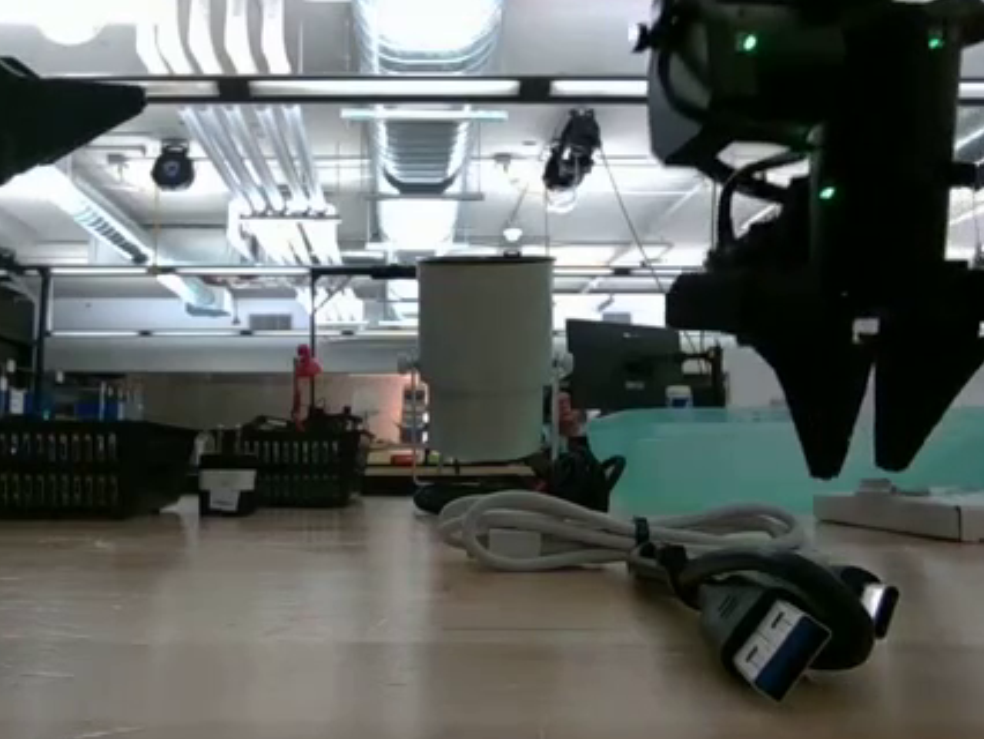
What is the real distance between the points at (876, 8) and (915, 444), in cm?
19.8
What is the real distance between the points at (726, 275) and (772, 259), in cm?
7.7
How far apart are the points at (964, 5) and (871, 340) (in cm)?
15.2
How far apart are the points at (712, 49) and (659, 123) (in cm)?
4.3
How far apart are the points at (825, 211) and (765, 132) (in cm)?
4.8
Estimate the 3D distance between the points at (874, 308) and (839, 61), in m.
0.112
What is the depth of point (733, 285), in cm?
30.5
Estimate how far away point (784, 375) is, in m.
0.355
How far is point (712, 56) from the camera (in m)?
0.297
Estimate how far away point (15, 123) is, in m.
0.370
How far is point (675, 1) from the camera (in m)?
0.323
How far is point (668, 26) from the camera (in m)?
0.330
